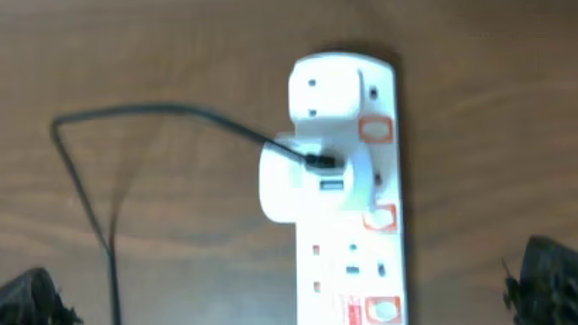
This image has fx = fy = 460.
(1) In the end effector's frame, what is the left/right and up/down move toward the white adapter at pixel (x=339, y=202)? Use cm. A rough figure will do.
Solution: Right by 4 centimeters, then down by 8 centimeters.
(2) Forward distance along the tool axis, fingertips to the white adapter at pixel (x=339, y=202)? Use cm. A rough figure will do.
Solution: 15 centimeters.
